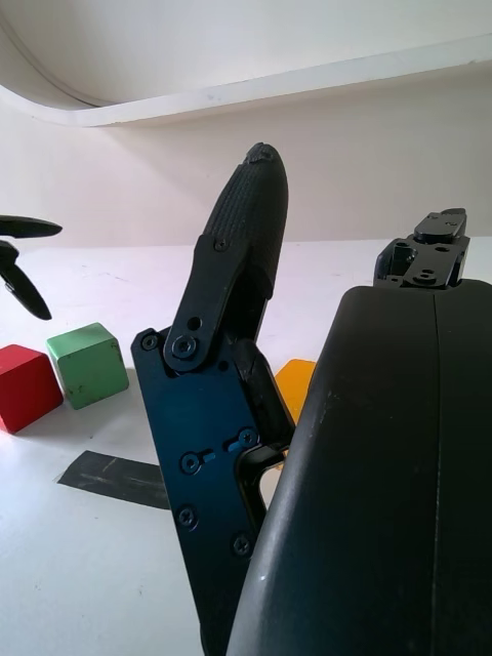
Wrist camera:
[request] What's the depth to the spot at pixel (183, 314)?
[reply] roughly 9.1 centimeters
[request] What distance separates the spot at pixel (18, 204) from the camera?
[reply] roughly 79.8 centimeters
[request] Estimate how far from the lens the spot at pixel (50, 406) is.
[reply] roughly 30.7 centimeters
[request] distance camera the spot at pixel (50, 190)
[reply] roughly 76.4 centimeters
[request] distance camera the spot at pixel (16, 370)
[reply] roughly 28.4 centimeters
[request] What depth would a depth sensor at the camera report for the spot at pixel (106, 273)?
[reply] roughly 63.7 centimeters
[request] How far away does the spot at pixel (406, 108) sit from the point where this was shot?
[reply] roughly 54.2 centimeters
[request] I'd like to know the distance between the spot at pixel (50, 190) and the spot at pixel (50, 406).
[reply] roughly 59.8 centimeters
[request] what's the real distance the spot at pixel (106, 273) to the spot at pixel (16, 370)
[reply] roughly 37.4 centimeters
